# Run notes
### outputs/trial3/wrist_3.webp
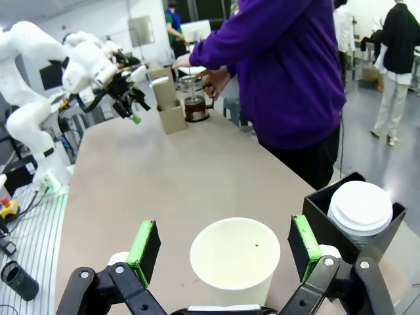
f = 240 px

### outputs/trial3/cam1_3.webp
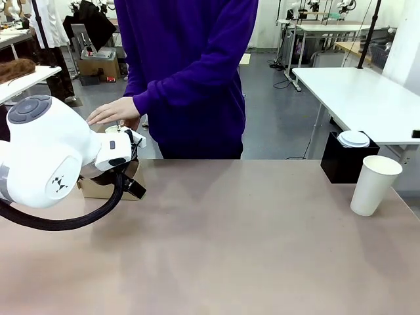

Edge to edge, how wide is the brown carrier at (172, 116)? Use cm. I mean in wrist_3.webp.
8 cm
